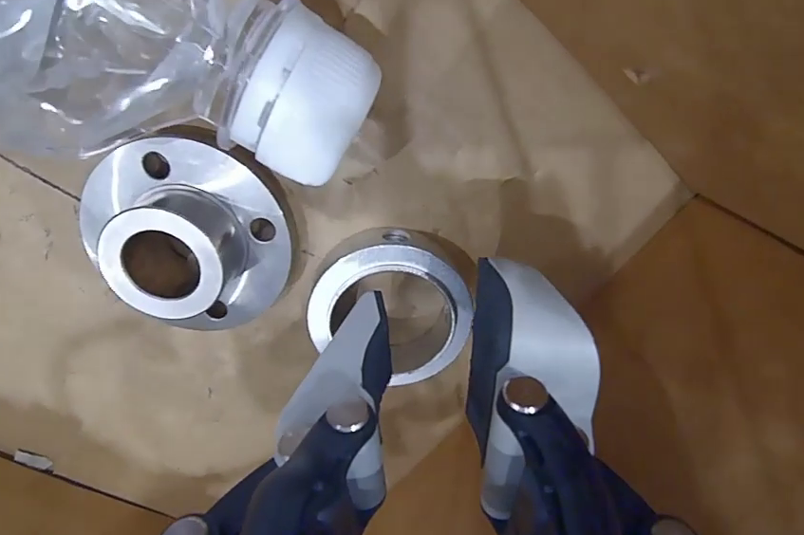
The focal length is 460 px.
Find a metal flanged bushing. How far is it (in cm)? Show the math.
Location: (183, 229)
Edge pixels: (108, 285), (262, 180)
Size in pixels = √((262 - 108)² + (285 - 180)²) = 186 px
True size ≈ 4.7 cm
Distance from the camera = focal length · true size / size in pixels = 460 · 4.7 / 186 = 11.6 cm
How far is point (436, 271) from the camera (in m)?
0.142
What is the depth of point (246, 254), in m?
0.131
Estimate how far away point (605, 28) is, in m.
0.095
